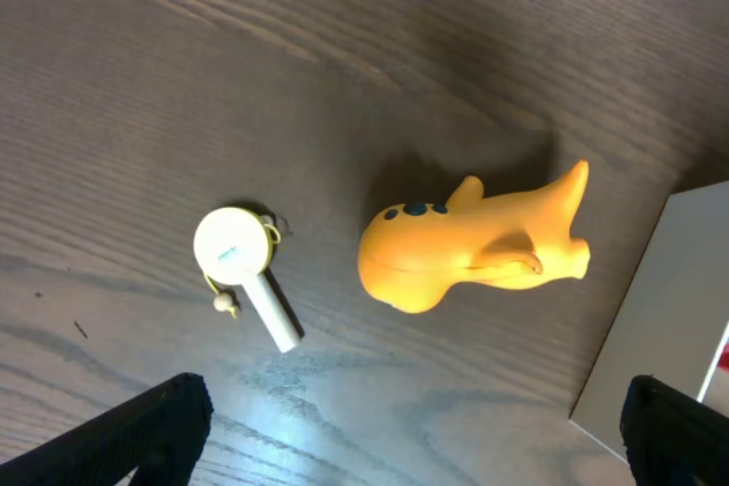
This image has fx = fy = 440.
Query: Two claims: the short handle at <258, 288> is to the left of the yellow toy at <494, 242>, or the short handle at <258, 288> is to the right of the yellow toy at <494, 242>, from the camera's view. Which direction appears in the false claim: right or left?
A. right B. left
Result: A.
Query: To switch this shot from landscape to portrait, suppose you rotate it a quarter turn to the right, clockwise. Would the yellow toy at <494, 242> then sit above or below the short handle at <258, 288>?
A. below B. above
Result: A.
